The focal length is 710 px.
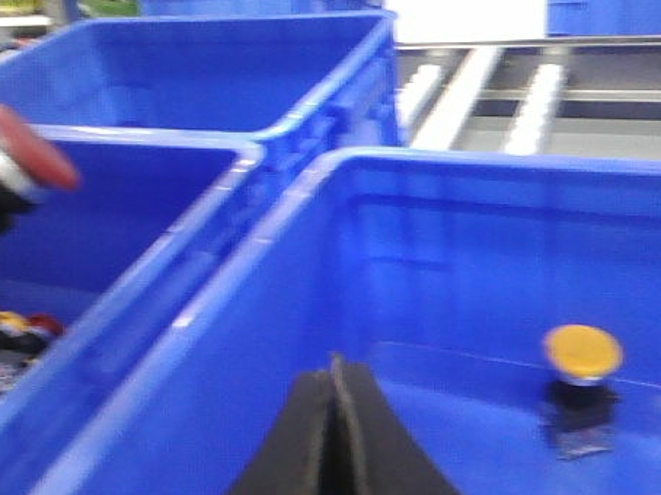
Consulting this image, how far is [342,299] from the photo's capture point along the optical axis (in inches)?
18.68

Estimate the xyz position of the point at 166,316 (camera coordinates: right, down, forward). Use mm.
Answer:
(-88, 37, 386)

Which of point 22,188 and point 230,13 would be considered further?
point 230,13

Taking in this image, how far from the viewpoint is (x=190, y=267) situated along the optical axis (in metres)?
0.40

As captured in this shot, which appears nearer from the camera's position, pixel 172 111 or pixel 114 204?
pixel 114 204

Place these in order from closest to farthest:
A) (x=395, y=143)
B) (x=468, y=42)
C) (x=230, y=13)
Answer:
(x=395, y=143) → (x=468, y=42) → (x=230, y=13)

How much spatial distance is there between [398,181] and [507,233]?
0.07m

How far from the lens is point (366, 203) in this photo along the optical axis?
46.6cm

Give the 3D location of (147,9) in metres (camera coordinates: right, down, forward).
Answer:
(-0.415, -0.540, 1.611)

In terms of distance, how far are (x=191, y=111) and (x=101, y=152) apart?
1.192 feet

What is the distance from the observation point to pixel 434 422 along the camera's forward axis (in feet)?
1.51

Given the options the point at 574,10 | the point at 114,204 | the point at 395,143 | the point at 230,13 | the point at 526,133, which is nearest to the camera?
the point at 114,204

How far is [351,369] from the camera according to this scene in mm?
114

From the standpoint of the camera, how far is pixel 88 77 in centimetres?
86.6

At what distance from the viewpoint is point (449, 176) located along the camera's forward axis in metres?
0.43

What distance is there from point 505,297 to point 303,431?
0.39m

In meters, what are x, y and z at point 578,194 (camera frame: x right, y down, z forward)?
(0.140, -0.030, 0.405)

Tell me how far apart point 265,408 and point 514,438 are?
0.16 meters

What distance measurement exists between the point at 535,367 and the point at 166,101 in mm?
583

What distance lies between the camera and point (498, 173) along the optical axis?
41.8 cm

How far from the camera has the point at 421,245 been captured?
46.8 cm

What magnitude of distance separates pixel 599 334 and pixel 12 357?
1.352 ft

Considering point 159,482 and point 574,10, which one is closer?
point 159,482
